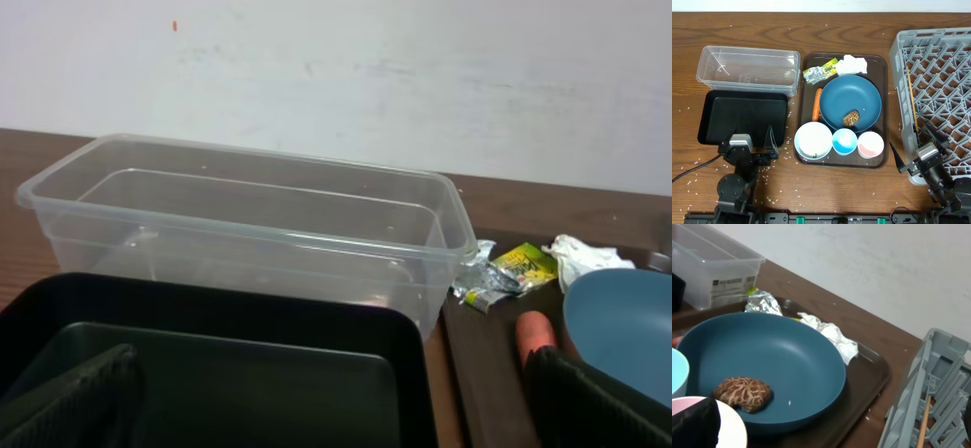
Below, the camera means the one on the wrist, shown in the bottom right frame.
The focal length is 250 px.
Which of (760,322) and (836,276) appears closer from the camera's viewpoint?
(760,322)

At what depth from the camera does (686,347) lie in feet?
0.992

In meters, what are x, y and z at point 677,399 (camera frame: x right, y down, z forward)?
(-0.102, 0.046, 0.184)

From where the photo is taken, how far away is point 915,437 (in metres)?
0.300

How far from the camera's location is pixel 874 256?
598 mm

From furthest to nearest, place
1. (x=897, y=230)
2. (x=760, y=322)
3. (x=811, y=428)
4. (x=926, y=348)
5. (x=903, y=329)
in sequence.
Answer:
(x=903, y=329)
(x=897, y=230)
(x=760, y=322)
(x=926, y=348)
(x=811, y=428)

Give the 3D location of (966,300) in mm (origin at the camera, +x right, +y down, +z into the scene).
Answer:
(325, -78, 520)

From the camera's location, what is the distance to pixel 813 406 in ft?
1.049

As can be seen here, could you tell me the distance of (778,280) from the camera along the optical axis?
0.661 m

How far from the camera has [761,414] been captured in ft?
0.962

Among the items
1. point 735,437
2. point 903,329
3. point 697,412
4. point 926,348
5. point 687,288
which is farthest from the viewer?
point 903,329

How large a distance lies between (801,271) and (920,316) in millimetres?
362

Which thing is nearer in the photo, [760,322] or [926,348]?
[926,348]

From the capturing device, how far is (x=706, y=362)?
1.092 feet

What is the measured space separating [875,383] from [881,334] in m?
0.189

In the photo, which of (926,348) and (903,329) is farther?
(903,329)

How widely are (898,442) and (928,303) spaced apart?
1.484ft

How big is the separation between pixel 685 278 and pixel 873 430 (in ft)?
1.240

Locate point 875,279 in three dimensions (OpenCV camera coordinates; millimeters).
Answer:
(140, -144, 615)

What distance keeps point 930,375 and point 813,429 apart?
0.253 metres

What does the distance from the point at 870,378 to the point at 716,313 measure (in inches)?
11.34

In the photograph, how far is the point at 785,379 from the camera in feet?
1.155

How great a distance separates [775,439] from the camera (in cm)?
27.4
